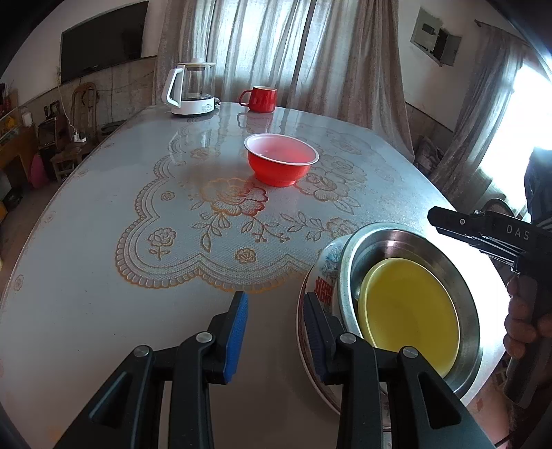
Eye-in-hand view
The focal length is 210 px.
Of the two, the surface at column 271, row 212 and the surface at column 143, row 103, which is closest to the camera? Tell me briefly. Answer: Going with the surface at column 271, row 212.
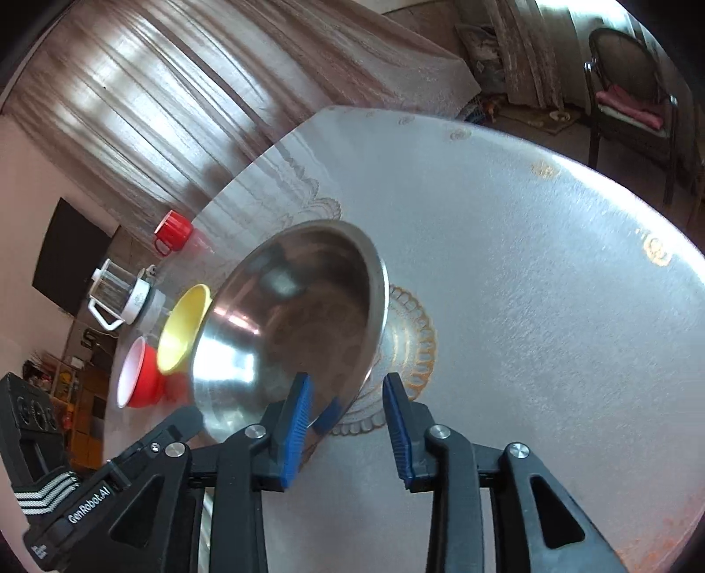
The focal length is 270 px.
Of the two, the surface at column 211, row 319 and the surface at column 196, row 261, which is closest to the camera? Tell me briefly. Answer: Going with the surface at column 211, row 319.
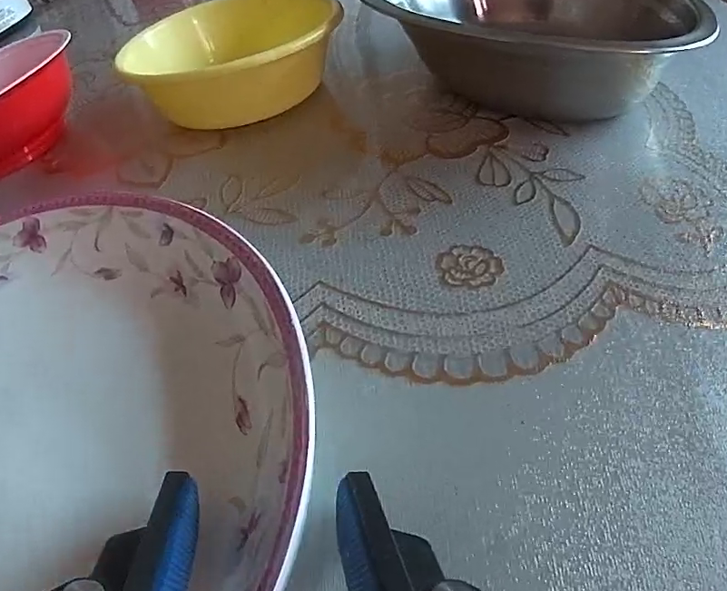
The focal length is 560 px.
Of the two, the surface at column 484, row 281 and the surface at column 51, row 139, which is closest to the camera? Tell me briefly. Answer: Going with the surface at column 484, row 281.
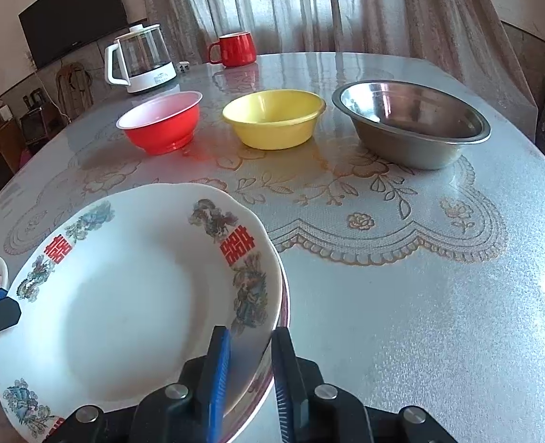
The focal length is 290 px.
Of the two, the surface at column 441, row 43 and the surface at column 235, row 6, which is closest to the camera? Tell me briefly. Answer: Going with the surface at column 441, row 43.
